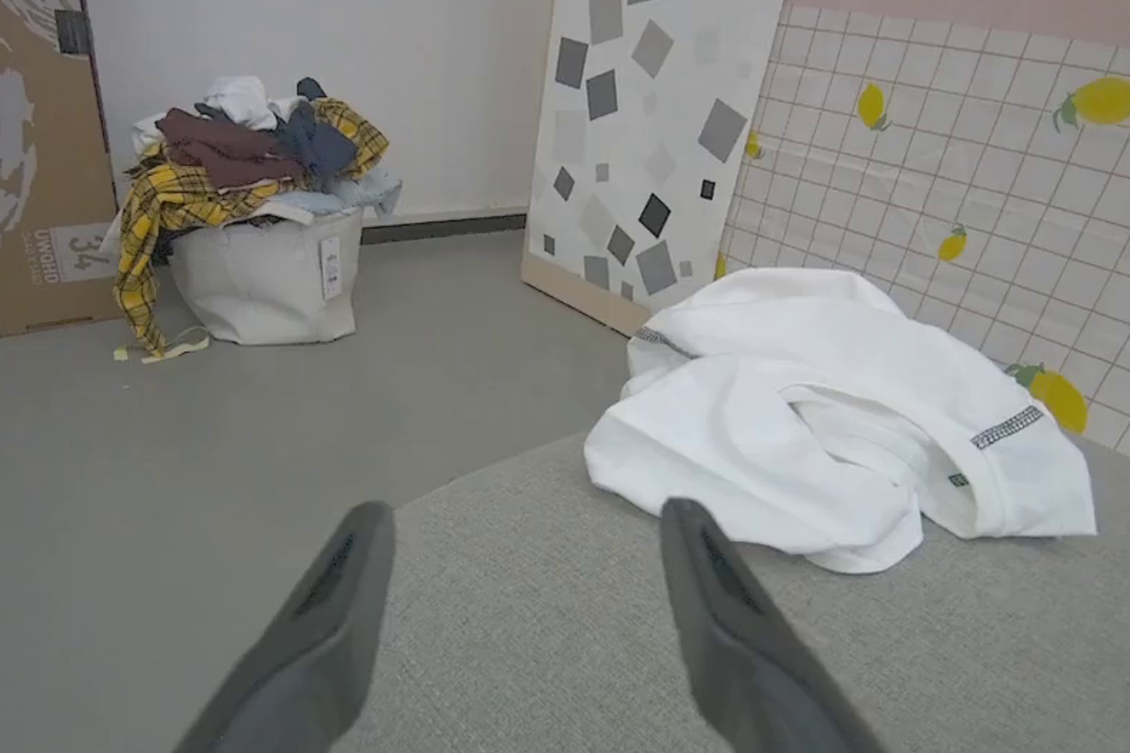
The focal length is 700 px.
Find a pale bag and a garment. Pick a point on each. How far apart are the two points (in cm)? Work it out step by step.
Pale bag: pixel (259, 275), depth ≈ 125.0 cm
Garment: pixel (812, 415), depth ≈ 36.9 cm
Offset in the image plane ≈ 67.3 cm
Depth offset = 125.0 - 36.9 = 88.1 cm
Distance = √(offset in the image plane² + depth offset²) = √(67.3² + 88.1²) = 110.9 cm
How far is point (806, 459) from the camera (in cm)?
34.7
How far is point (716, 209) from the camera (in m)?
1.235
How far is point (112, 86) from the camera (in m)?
1.368
